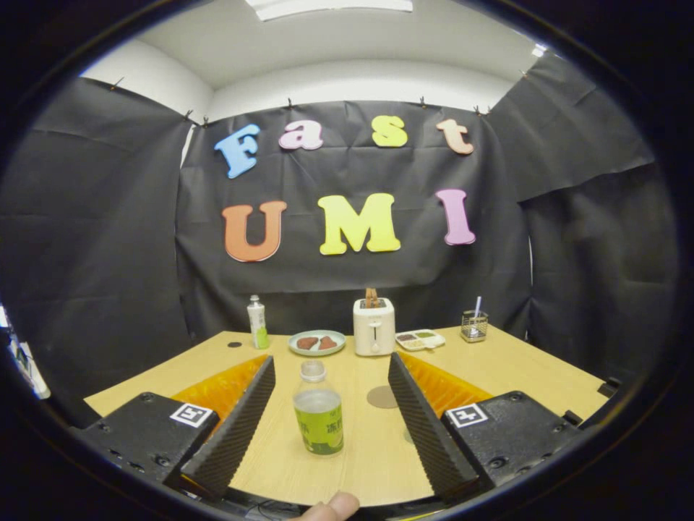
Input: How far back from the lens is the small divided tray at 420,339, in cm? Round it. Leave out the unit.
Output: 72
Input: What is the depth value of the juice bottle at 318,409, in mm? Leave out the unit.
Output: 208
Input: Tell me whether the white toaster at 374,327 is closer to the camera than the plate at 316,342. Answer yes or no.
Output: Yes
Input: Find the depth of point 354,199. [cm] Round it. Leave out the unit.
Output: 101
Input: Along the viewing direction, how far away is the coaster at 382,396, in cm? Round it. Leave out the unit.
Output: 41
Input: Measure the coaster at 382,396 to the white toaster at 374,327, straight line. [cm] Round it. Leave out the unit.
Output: 27
